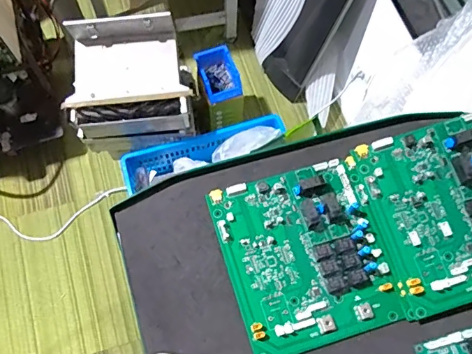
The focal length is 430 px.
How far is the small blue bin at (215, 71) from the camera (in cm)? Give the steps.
Opposite edges: (211, 48), (227, 100)
Actual span ≈ 16.5 cm
Apparent span = √((227 − 211)² + (100 − 48)²) = 54 px
Distance from the camera = focal length × actual span ÷ apparent span = 430 × 16.5 ÷ 54 = 131.4 cm
